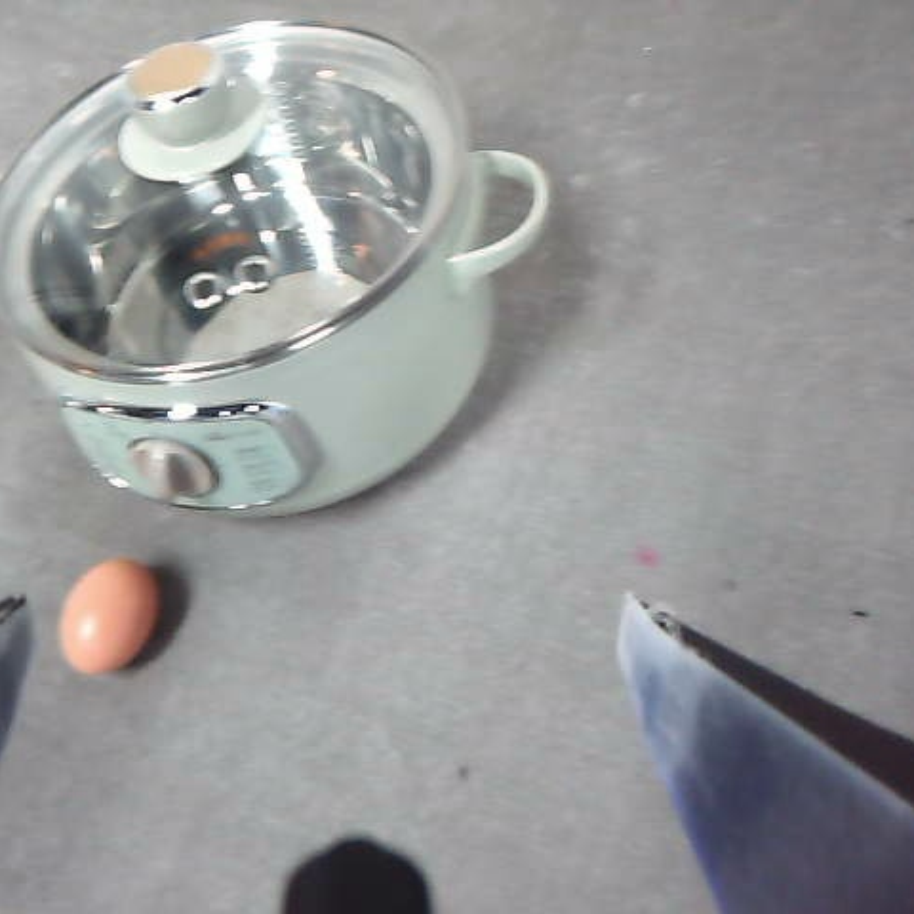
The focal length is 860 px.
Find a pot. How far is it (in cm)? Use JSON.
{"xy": [351, 391], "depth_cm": 37.1}
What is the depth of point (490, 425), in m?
0.463
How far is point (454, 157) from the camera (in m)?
0.387
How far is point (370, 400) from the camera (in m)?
0.381
